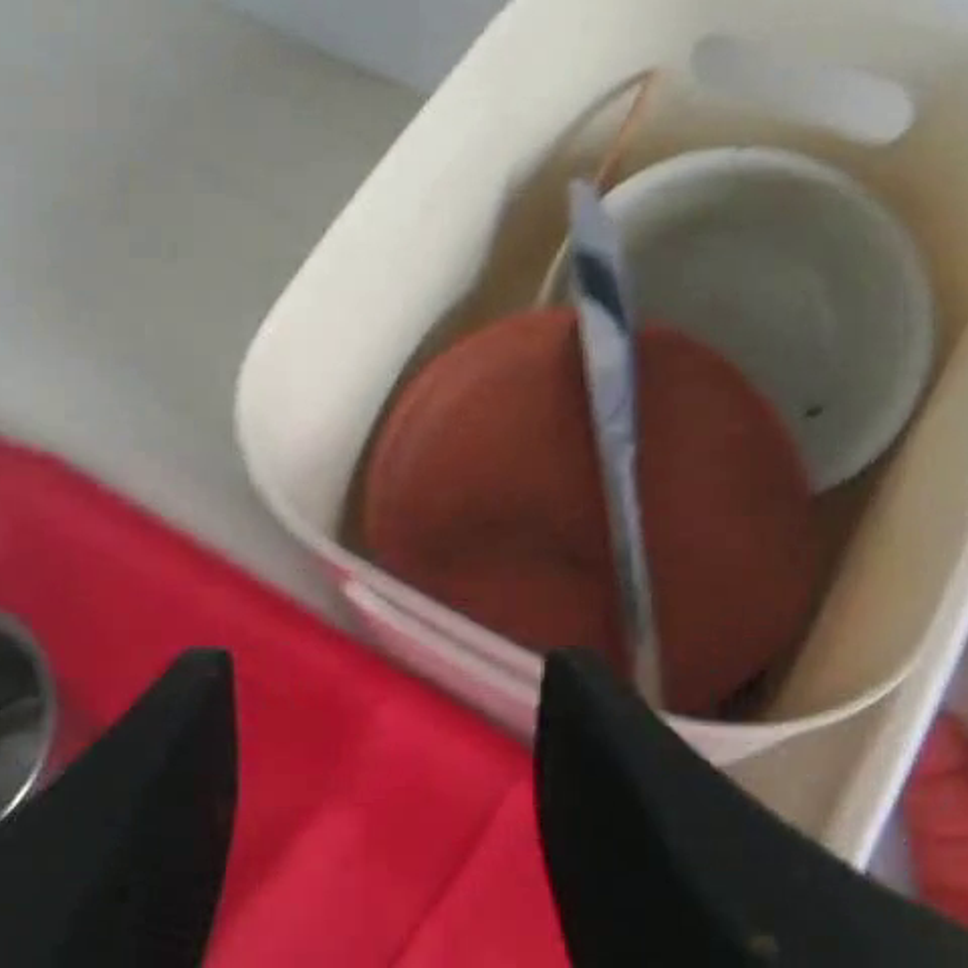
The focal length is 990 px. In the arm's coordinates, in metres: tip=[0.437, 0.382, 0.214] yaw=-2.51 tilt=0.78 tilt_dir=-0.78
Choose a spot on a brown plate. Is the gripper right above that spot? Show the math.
Brown plate: at (547, 505)
Going straight down, the gripper lands at: (475, 826)
Offset right in the picture ≈ 0.028 m
Offset up in the picture ≈ 0.105 m
Picture right, in the arm's axes = (cos(yaw), sin(yaw)) = (cos(-2.51), sin(-2.51)) = (-0.807, -0.590)
Picture up, in the arm's axes = (-sin(yaw), cos(yaw)) = (0.590, -0.807)
Move = offset right * picture right + offset up * picture up = 0.028 * (-0.807, -0.590) + 0.105 * (0.590, -0.807) = (0.039, -0.101) m
Target = tip + move = (0.437, 0.382) + (0.039, -0.101) = (0.476, 0.281) m
Distance to move = sqrt(0.039^2 + (-0.101)^2) = 0.108 m
Lined up (within 0.02 m)? 0.108 >= 0.02, so no
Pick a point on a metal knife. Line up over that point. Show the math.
Metal knife: at (616, 424)
Going straight down, the gripper lands at: (475, 826)
Offset right in the picture ≈ 0.052 m
Offset up in the picture ≈ 0.123 m
Picture right, in the arm's axes = (cos(yaw), sin(yaw)) = (cos(-2.51), sin(-2.51)) = (-0.807, -0.590)
Picture up, in the arm's axes = (-sin(yaw), cos(yaw)) = (0.590, -0.807)
Move = offset right * picture right + offset up * picture up = 0.052 * (-0.807, -0.590) + 0.123 * (0.590, -0.807) = (0.031, -0.130) m
Target = tip + move = (0.437, 0.382) + (0.031, -0.130) = (0.468, 0.252) m
Distance to move = sqrt(0.031^2 + (-0.130)^2) = 0.134 m
Already lined up (within 0.02 m)? 0.134 >= 0.02, so no
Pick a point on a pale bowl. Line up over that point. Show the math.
Pale bowl: at (793, 301)
Going straight down, the gripper lands at: (475, 826)
Offset right in the picture ≈ 0.123 m
Offset up in the picture ≈ 0.183 m
Picture right, in the arm's axes = (cos(yaw), sin(yaw)) = (cos(-2.51), sin(-2.51)) = (-0.807, -0.590)
Picture up, in the arm's axes = (-sin(yaw), cos(yaw)) = (0.590, -0.807)
Move = offset right * picture right + offset up * picture up = 0.123 * (-0.807, -0.590) + 0.183 * (0.590, -0.807) = (0.009, -0.220) m
Target = tip + move = (0.437, 0.382) + (0.009, -0.220) = (0.446, 0.162) m
Distance to move = sqrt(0.009^2 + (-0.220)^2) = 0.220 m
Already lined up (within 0.02 m)? 0.220 >= 0.02, so no
